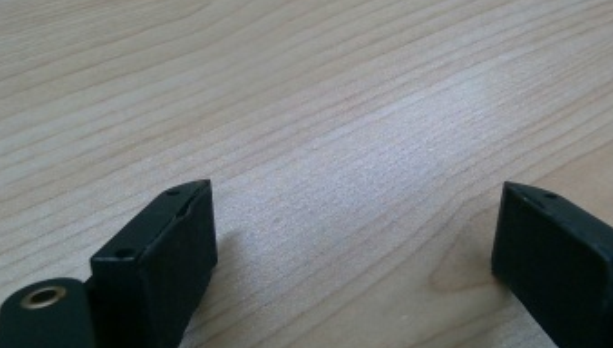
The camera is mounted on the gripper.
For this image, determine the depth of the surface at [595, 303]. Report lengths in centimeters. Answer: 6.1cm
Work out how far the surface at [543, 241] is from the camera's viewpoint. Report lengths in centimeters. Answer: 7.3cm
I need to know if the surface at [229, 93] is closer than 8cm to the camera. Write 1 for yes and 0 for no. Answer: 0
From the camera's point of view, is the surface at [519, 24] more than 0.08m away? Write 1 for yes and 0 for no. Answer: 1
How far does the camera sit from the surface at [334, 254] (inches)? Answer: 4.1in
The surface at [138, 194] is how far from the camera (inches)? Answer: 4.5in
